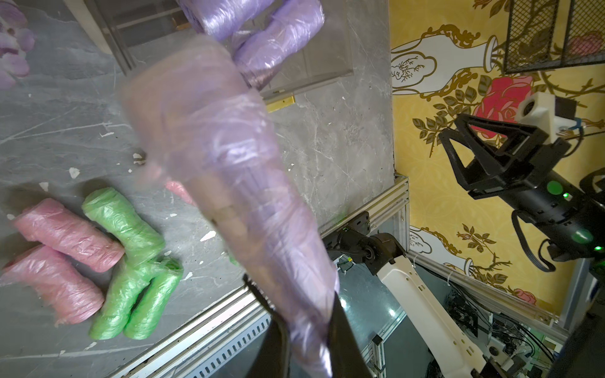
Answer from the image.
Which of the two, the point at (238, 289) or the point at (384, 321), is further from the camera? Answer in a sentence.
Depth comparison of the point at (238, 289) and the point at (384, 321): the farther is the point at (384, 321).
Order the point at (339, 360) and the point at (74, 178) by distance to the camera: which is closest? Answer in a sentence.
From the camera's viewpoint, the closer of the point at (339, 360) and the point at (74, 178) is the point at (339, 360).
Give the depth of the point at (201, 310) relative to the camera. Answer in inches. Answer in a sentence.
In camera coordinates, the point at (201, 310) has a depth of 15.3 inches.
I'd like to know the distance between the point at (339, 360) and the point at (238, 289). Answer in inches. Answer in a sentence.
The direct distance between the point at (339, 360) and the point at (238, 289) works out to 16.5 inches.
Which is nearest the camera out of the point at (61, 130) and the point at (485, 298)? Answer in a sentence.
Weighing the point at (61, 130) against the point at (485, 298) for camera distance, the nearer is the point at (61, 130).
Any idea how far the point at (485, 298) is from the point at (61, 130) (inches)? Reply in plain English.
Straight-line distance, the point at (485, 298) to the point at (61, 130): 37.9 inches.
